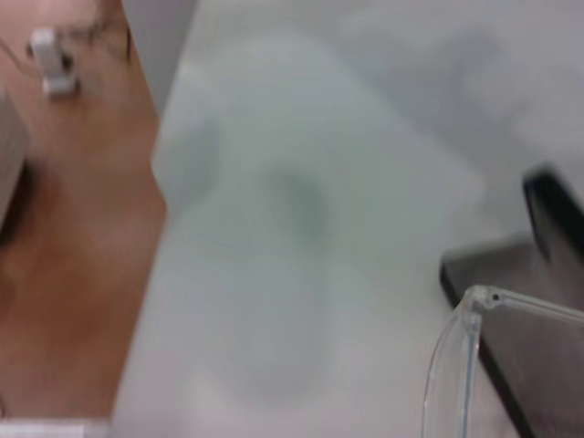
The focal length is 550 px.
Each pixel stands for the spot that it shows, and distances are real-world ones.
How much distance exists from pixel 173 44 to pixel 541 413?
715 millimetres

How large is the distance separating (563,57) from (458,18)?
105mm

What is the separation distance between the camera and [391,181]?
0.42 metres

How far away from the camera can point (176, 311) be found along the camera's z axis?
35.2 centimetres

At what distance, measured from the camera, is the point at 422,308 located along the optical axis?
0.35 m

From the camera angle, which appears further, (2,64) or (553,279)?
(2,64)

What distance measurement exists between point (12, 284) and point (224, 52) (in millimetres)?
1016

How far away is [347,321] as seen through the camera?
0.34 metres

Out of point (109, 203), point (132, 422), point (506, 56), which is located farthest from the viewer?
point (109, 203)

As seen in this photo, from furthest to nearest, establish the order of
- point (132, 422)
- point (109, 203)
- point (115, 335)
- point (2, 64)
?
point (2, 64) → point (109, 203) → point (115, 335) → point (132, 422)

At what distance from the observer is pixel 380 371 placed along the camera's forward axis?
324 mm

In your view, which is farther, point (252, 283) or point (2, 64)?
point (2, 64)

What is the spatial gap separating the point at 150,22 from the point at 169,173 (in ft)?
1.53

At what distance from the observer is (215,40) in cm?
53.5

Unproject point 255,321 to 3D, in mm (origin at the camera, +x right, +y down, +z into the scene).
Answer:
(-27, 63, 346)

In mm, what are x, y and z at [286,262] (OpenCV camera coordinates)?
(-8, 28, 374)

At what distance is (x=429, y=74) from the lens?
19.37 inches

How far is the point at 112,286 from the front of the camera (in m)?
1.28

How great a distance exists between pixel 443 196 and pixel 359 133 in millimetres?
89

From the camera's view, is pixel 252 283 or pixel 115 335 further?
pixel 115 335

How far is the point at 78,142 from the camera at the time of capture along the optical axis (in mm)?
1591

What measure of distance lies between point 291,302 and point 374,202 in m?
0.10

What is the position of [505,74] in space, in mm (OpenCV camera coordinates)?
(180, -128, 486)
